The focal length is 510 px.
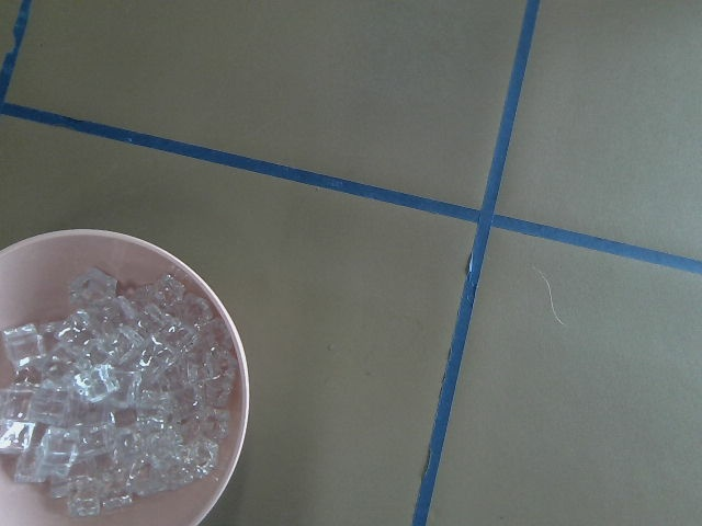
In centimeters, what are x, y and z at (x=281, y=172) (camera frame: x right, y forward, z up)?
(-5.7, 40.5, 7.1)

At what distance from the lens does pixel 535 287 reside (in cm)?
39.8

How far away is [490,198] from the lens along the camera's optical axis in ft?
1.32

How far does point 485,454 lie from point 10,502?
13.07 inches

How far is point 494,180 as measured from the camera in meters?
0.40

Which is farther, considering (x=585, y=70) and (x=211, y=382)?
(x=585, y=70)

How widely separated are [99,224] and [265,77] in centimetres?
17.8

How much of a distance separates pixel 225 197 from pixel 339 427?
0.20 meters

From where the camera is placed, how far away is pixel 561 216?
1.319 ft

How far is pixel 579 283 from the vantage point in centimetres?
39.8

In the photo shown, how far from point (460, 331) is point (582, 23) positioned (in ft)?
0.89

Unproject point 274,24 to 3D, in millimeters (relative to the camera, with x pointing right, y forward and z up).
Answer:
(-63, 414, 193)

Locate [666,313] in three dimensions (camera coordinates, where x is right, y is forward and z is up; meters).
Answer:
(0.246, 0.397, -0.041)

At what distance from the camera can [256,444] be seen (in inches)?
15.32

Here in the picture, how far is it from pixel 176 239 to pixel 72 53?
177 mm

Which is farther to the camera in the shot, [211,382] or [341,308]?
[341,308]

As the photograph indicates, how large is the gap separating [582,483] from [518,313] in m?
0.14

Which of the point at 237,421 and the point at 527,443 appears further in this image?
the point at 527,443

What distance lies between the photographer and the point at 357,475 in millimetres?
388

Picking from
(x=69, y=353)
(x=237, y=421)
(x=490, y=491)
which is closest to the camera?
(x=237, y=421)

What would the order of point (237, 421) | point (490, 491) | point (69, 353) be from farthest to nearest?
point (490, 491) > point (69, 353) > point (237, 421)

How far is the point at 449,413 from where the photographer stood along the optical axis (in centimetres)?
39.1

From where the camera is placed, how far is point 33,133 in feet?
1.34
